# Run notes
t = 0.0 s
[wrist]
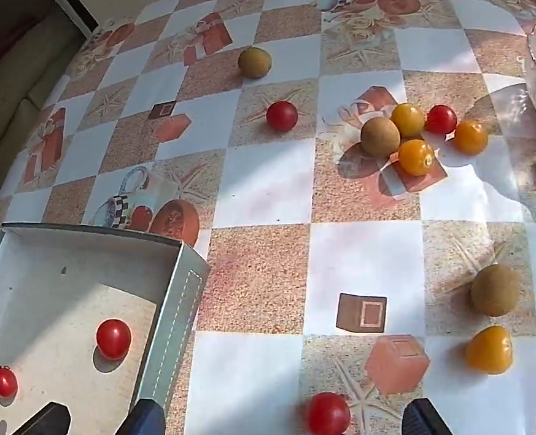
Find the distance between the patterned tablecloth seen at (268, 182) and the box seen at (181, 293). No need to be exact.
92 millimetres.

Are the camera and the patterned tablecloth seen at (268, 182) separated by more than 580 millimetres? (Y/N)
N.

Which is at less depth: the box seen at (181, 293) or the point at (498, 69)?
The box seen at (181, 293).

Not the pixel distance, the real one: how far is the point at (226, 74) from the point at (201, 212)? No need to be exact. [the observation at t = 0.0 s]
147 millimetres.

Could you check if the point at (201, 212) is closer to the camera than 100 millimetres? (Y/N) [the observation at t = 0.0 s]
N.

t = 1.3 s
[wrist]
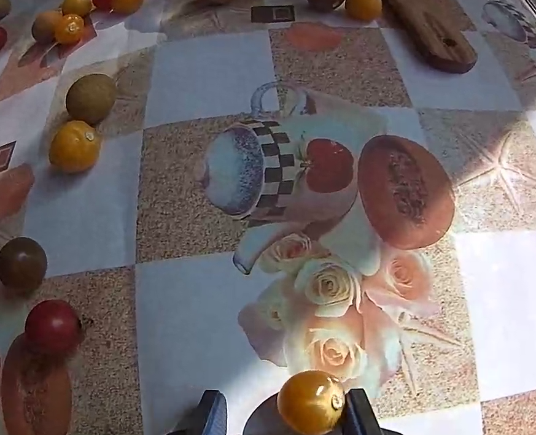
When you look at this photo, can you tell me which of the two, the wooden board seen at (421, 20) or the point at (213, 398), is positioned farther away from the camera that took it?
The wooden board seen at (421, 20).

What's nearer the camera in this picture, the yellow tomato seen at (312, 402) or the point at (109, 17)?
The yellow tomato seen at (312, 402).

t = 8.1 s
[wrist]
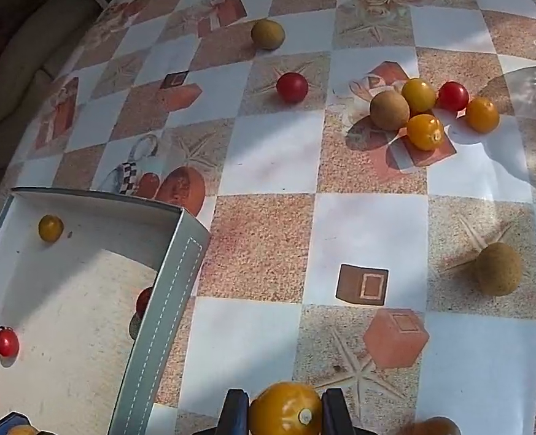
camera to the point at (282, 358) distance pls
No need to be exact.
183 millimetres.

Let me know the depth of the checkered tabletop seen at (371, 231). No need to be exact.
200 millimetres.

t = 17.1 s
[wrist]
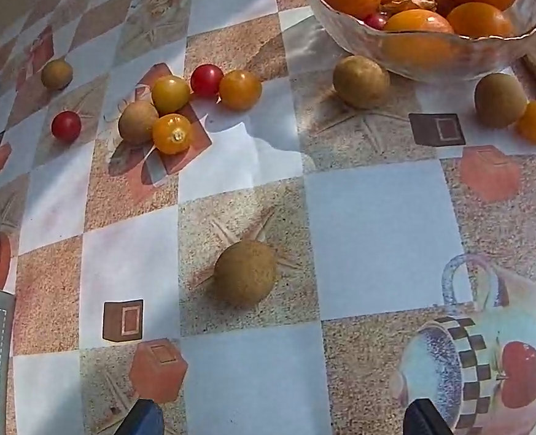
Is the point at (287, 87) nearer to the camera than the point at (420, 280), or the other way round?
The point at (420, 280).

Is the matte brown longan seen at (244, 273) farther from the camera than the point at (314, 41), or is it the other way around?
The point at (314, 41).

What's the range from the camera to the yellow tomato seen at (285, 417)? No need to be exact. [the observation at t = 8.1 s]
100 millimetres.

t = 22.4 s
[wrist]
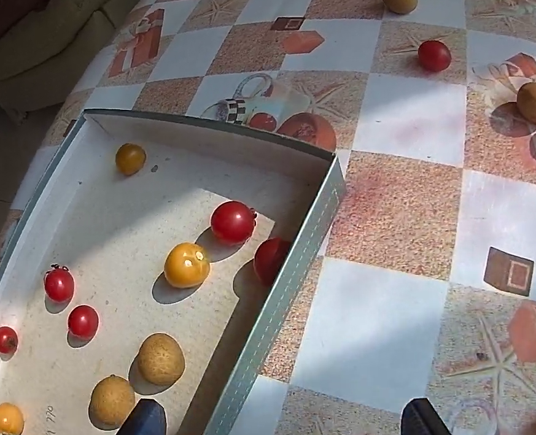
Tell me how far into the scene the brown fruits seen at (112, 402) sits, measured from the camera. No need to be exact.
173 millimetres.

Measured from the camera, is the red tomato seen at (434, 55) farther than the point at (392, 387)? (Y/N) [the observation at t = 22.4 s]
Y.

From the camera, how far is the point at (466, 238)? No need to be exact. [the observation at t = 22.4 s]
171 millimetres.

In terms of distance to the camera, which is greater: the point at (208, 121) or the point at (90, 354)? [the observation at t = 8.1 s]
The point at (208, 121).

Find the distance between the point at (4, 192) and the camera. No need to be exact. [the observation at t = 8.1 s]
347 millimetres.

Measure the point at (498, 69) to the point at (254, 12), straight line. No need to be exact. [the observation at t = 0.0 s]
251 millimetres.

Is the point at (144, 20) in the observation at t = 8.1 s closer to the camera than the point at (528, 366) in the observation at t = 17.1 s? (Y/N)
N.

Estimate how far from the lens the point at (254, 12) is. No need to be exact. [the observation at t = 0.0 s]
372 millimetres.

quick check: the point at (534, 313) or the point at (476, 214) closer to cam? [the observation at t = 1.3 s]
The point at (534, 313).

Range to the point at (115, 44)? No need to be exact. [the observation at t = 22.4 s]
361 millimetres.

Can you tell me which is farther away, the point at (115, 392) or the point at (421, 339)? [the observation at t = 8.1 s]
The point at (115, 392).

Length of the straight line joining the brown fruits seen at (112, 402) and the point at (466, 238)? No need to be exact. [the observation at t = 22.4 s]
205 millimetres.

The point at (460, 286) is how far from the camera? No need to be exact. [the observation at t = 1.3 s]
130 millimetres.

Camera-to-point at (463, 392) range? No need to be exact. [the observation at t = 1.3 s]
113 millimetres.

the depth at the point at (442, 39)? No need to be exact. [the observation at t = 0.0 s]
275 millimetres.

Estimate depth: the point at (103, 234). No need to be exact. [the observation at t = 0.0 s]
233 millimetres.

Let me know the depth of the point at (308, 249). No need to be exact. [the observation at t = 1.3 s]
140 millimetres.

